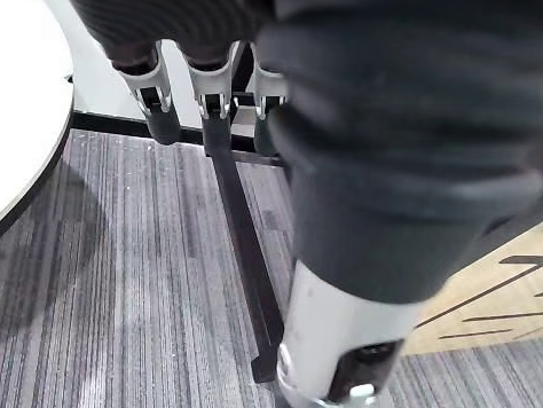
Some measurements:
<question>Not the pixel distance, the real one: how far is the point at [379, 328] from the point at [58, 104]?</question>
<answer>38.5 cm</answer>
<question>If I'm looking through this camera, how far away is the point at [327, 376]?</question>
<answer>7.5 cm</answer>
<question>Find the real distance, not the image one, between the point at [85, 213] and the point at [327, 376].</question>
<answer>68.7 cm</answer>
